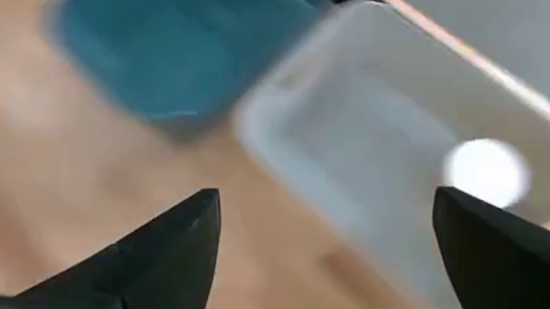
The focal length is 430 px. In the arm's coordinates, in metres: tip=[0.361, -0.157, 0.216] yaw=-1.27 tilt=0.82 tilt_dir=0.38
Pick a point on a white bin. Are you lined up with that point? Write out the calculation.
White bin: pixel (417, 179)
Where the gripper would land if it went straight down: (333, 293)
Error right in the picture ≈ 0.068 m
Error up in the picture ≈ 0.084 m
Picture right, in the arm's axes = (cos(yaw), sin(yaw)) = (cos(-1.27), sin(-1.27)) = (0.296, -0.955)
Picture up, in the arm's axes = (-sin(yaw), cos(yaw)) = (0.955, 0.296)
Move = error right * picture right + error up * picture up = 0.068 * (0.296, -0.955) + 0.084 * (0.955, 0.296) = (0.100, -0.040) m
Goal = tip + move = (0.361, -0.157) + (0.100, -0.040) = (0.461, -0.197) m
Length of the move = sqrt(0.100^2 + (-0.040)^2) = 0.108 m
Lined up (within 0.02 m)? 0.108 >= 0.02, so no
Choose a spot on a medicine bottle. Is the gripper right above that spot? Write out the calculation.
Medicine bottle: pixel (483, 169)
Where the gripper would land if it went straight down: (333, 293)
Error right in the picture ≈ 0.099 m
Error up in the picture ≈ 0.068 m
Picture right, in the arm's axes = (cos(yaw), sin(yaw)) = (cos(-1.27), sin(-1.27)) = (0.296, -0.955)
Picture up, in the arm's axes = (-sin(yaw), cos(yaw)) = (0.955, 0.296)
Move = error right * picture right + error up * picture up = 0.099 * (0.296, -0.955) + 0.068 * (0.955, 0.296) = (0.094, -0.074) m
Goal = tip + move = (0.361, -0.157) + (0.094, -0.074) = (0.455, -0.231) m
Length of the move = sqrt(0.094^2 + (-0.074)^2) = 0.120 m
Lined up (within 0.02 m)? 0.120 >= 0.02, so no
